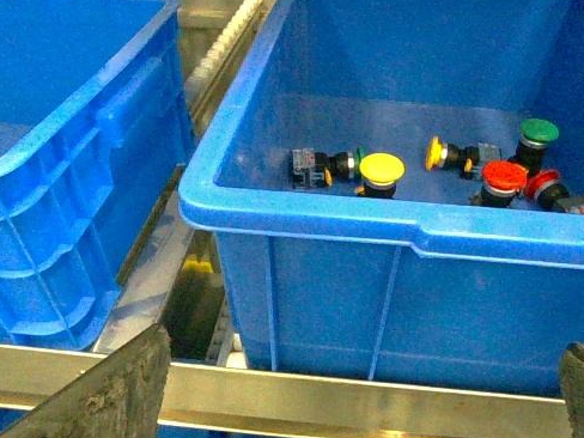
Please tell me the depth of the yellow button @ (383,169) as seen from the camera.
44.2 cm from the camera.
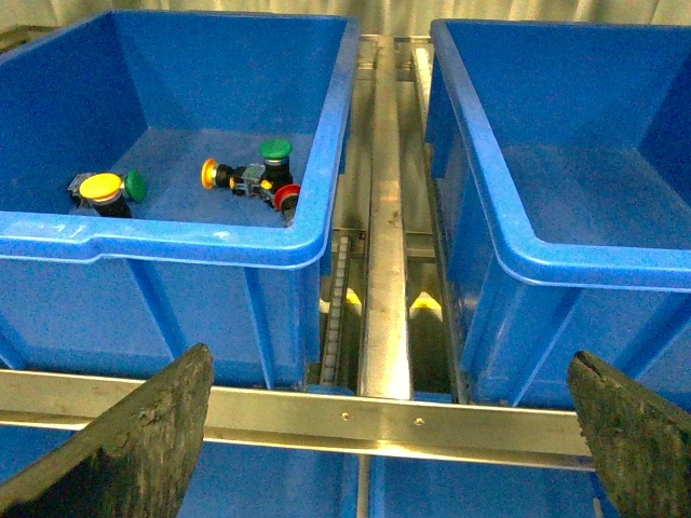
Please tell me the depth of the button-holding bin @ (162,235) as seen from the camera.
22.1 cm from the camera.
